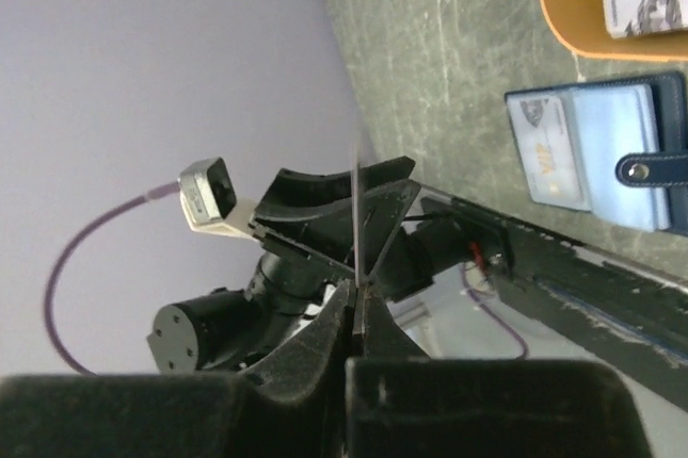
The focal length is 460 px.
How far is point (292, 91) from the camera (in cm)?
75.3
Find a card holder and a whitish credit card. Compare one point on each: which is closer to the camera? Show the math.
Card holder: pixel (668, 170), depth ≈ 25.8 cm
Whitish credit card: pixel (536, 108), depth ≈ 35.6 cm
Compare the depths: 25.8 < 35.6
Closer: card holder
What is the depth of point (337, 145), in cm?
80.1
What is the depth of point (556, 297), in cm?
45.7
